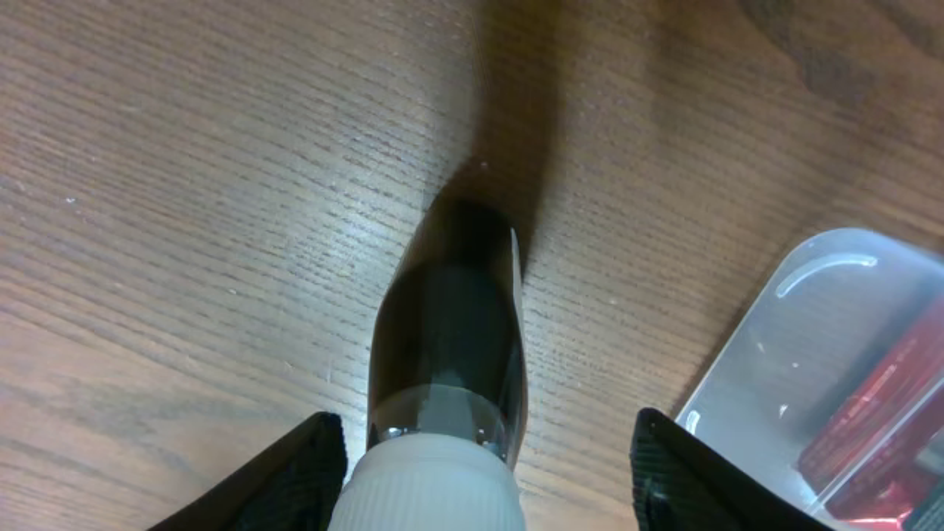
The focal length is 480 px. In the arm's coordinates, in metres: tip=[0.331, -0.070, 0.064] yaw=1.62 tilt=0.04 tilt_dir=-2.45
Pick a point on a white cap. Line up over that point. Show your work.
White cap: at (431, 481)
Where the gripper would land: (479, 274)
Gap right in the picture ≈ -0.004 m
Gap up in the picture ≈ 0.015 m (measured parallel to the ground, though from here the point appears below the landing spot)
Picture right, in the arm's axes = (cos(yaw), sin(yaw)) = (cos(1.62), sin(1.62)) = (-0.049, 0.999)
Picture up, in the arm's axes = (-sin(yaw), cos(yaw)) = (-0.999, -0.049)
Move = gap right × picture right + gap up × picture up = -0.004 × (-0.049, 0.999) + 0.015 × (-0.999, -0.049) = (-0.015, -0.005) m
Goal = tip + move = (0.331, -0.070) + (-0.015, -0.005) = (0.316, -0.075) m
Distance to move = √((-0.015)² + (-0.005)²) = 0.016 m
Lined up to begin with (within 0.02 m)? 0.016 < 0.02, so yes
